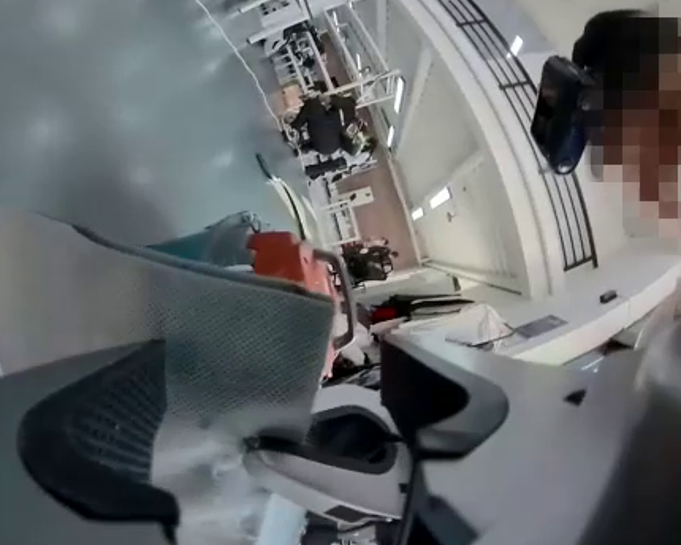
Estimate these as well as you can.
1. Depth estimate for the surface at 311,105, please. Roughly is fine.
2.2 m
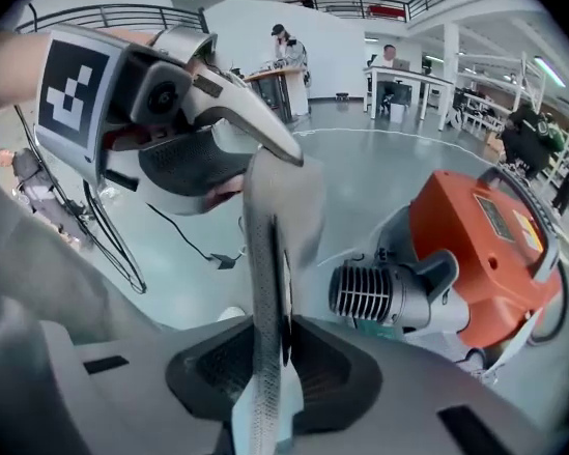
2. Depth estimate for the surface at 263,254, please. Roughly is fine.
0.1 m
